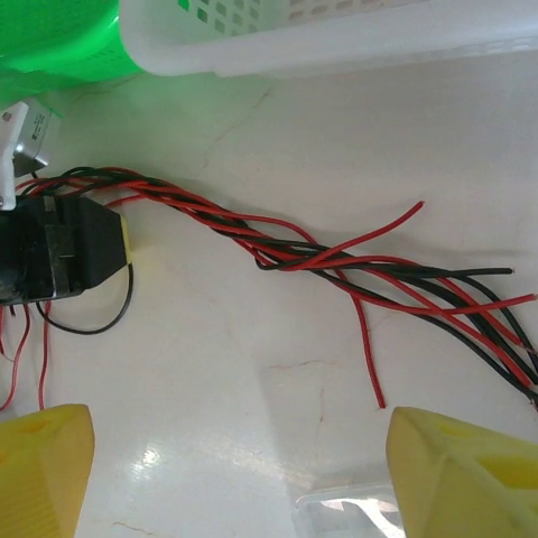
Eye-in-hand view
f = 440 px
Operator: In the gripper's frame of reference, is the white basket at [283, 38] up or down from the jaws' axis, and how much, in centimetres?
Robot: Up 7.6 centimetres.
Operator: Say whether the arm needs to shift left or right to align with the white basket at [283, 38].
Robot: Right.
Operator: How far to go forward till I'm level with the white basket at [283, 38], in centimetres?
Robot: 13.3 centimetres.
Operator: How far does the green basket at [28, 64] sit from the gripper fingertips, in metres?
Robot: 0.274 metres.
